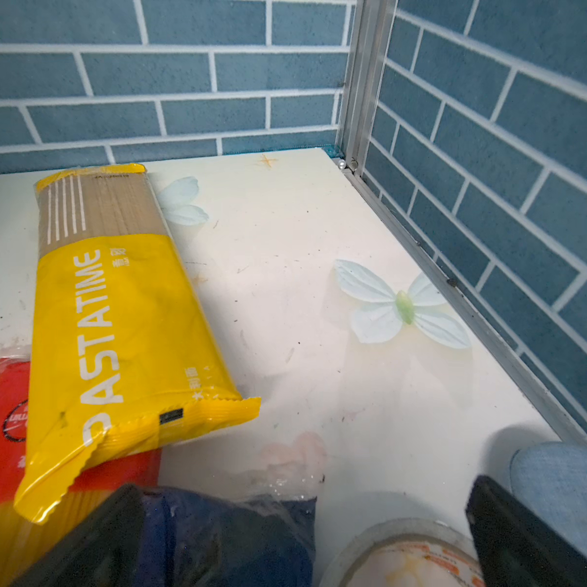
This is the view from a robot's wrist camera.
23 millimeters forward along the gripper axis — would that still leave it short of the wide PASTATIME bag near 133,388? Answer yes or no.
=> Yes.
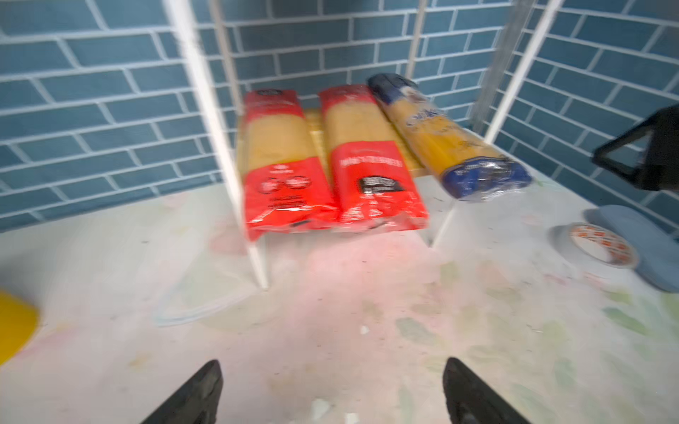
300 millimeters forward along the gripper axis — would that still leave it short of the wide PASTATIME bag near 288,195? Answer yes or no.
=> No.
